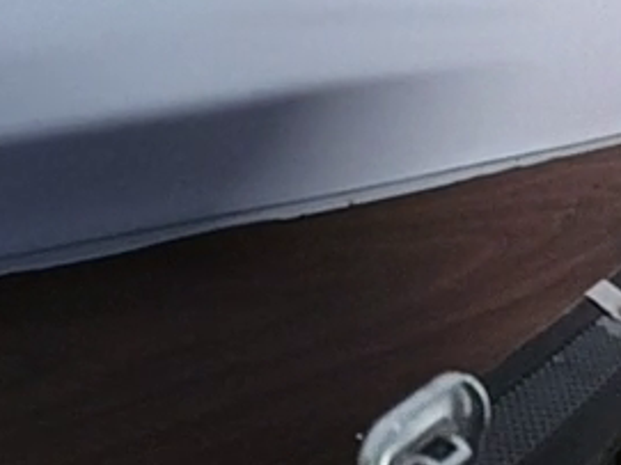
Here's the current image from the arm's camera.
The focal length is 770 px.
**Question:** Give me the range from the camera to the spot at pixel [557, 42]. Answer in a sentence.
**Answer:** The distance between the lens and the spot at pixel [557, 42] is 47.4cm.

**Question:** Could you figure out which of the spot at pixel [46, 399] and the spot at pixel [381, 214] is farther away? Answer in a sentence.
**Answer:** Of the two, the spot at pixel [46, 399] and the spot at pixel [381, 214], the farther is the spot at pixel [381, 214].

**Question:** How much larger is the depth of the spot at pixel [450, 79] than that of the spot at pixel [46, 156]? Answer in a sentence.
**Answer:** The spot at pixel [450, 79] is farther from the camera than the spot at pixel [46, 156] by 12.0cm.

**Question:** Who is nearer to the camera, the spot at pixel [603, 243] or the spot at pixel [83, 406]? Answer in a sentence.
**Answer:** Of the spot at pixel [603, 243] and the spot at pixel [83, 406], the lower depth value goes to the spot at pixel [83, 406].

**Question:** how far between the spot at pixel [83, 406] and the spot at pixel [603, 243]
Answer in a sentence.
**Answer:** Going straight from the spot at pixel [83, 406] to the spot at pixel [603, 243] covers 40.9cm.

